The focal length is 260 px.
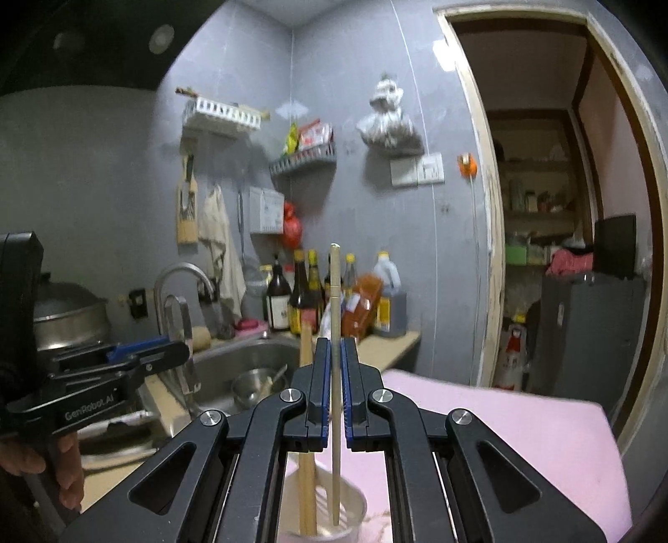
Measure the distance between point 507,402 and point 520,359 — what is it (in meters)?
1.351

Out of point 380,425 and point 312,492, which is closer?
point 380,425

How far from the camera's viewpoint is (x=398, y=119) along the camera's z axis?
2.102 feet

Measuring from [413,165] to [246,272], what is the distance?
0.663m

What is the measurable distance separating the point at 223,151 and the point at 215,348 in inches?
25.86

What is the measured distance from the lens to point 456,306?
2.289 feet

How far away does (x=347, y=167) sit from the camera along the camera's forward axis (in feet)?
2.823

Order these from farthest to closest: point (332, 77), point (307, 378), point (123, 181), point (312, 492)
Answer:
1. point (332, 77)
2. point (123, 181)
3. point (312, 492)
4. point (307, 378)

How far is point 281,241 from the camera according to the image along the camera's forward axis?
986mm

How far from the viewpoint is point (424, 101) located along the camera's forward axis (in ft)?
2.138

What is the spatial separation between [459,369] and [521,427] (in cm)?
46.3

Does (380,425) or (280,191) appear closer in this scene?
(380,425)

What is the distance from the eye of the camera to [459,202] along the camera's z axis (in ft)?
2.154

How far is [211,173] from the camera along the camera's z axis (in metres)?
0.739

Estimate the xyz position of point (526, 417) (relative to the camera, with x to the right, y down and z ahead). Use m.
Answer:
(0.311, 0.221, 0.275)

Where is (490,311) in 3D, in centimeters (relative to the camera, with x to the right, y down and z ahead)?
(46.4, 9.5, 64.4)

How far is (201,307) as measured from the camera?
0.746 metres

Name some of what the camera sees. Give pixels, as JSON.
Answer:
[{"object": "holder", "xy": [350, 513]}, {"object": "pale chopstick", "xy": [335, 293]}]
